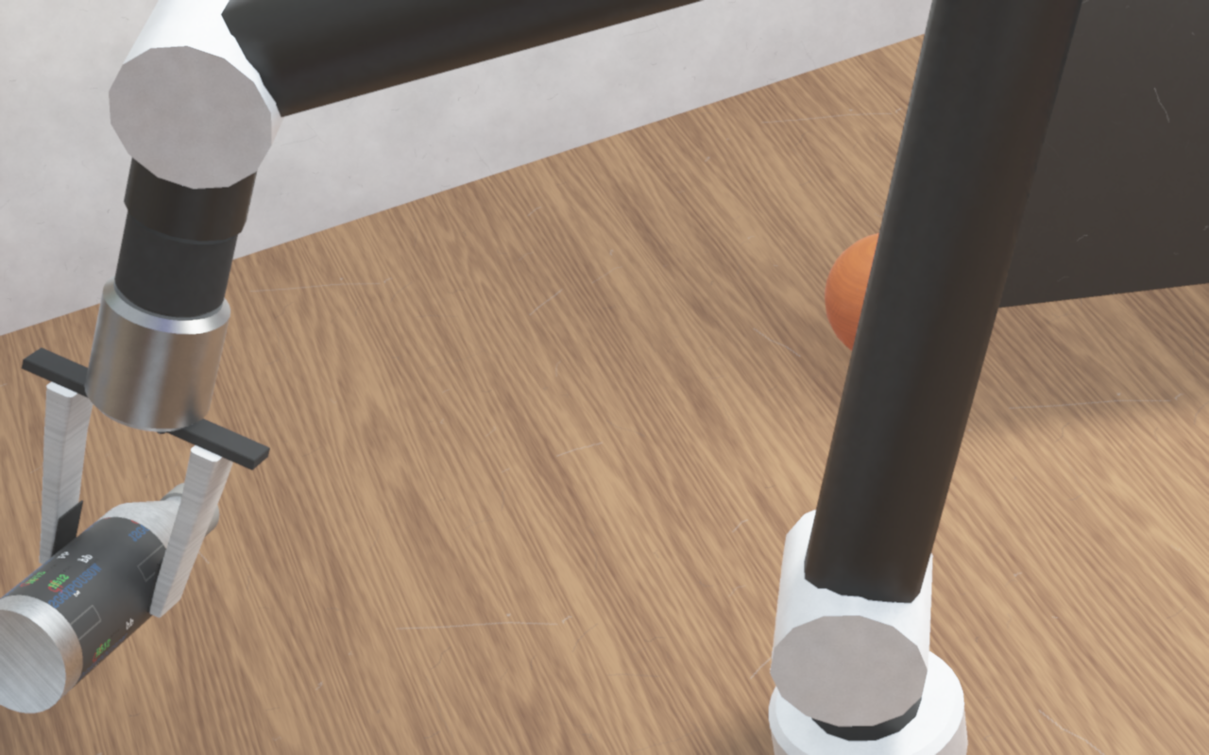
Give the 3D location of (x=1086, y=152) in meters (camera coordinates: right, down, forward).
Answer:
(0.246, -0.115, 1.226)

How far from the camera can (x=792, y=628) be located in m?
1.088

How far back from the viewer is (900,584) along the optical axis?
1.085m

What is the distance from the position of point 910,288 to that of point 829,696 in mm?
227

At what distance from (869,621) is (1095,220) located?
0.291 metres

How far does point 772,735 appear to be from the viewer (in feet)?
3.843

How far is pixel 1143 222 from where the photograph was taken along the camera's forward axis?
4.105 ft

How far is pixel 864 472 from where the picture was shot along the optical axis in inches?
41.17

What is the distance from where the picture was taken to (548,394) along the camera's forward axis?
4.796 ft

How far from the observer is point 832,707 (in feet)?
3.662

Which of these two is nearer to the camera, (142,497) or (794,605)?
(794,605)

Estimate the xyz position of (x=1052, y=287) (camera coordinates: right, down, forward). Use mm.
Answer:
(239, -48, 1277)

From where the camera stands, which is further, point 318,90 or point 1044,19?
point 318,90

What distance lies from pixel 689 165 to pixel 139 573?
1.996ft

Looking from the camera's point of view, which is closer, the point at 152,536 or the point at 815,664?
the point at 815,664

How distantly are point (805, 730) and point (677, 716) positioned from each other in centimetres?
9.2

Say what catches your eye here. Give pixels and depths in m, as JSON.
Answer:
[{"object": "bottle", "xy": [82, 602], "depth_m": 1.123}]

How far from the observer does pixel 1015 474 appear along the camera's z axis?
1.334 meters
